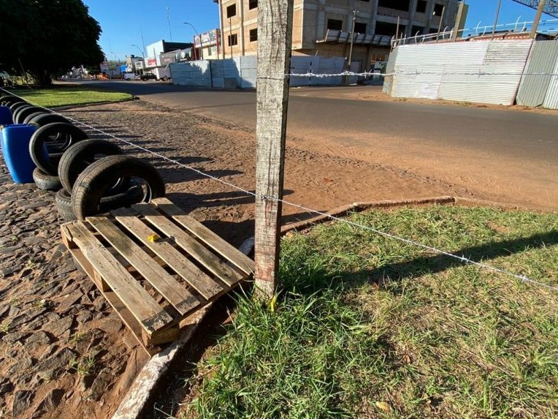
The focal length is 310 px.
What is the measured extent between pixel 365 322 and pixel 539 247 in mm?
2215

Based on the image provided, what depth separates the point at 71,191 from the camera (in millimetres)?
3200

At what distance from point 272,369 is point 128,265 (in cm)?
146

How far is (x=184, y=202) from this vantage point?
14.6 feet

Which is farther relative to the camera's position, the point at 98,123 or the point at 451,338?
the point at 98,123

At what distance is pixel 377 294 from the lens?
2509 millimetres

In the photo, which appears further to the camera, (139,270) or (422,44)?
(422,44)

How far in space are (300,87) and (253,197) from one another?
3150cm

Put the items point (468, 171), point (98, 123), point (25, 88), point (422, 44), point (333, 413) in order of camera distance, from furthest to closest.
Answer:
1. point (25, 88)
2. point (422, 44)
3. point (98, 123)
4. point (468, 171)
5. point (333, 413)

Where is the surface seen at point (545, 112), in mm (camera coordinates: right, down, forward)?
(11919, -4344, 14757)

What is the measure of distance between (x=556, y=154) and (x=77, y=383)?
31.2 feet

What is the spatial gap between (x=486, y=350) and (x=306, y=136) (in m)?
7.55

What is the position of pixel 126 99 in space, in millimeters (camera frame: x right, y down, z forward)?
(-9390, -6783, 18606)

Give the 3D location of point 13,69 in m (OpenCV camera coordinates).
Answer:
(-26.74, -14.11, 29.72)

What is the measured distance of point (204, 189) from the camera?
4.96 meters

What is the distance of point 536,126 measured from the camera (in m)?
11.1

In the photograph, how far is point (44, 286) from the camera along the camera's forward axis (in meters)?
2.62

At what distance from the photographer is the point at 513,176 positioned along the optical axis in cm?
586

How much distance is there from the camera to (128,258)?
2.41 m

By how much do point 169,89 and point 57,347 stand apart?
33.8 meters

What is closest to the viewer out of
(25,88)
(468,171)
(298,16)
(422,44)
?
(468,171)

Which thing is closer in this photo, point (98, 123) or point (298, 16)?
point (98, 123)

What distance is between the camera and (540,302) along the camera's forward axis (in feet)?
8.16
